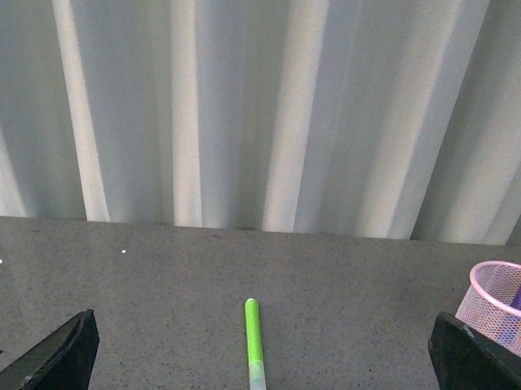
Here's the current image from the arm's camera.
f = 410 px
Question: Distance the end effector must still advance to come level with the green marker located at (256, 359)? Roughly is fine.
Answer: 0.23 m

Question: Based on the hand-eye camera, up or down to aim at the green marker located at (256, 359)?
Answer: down

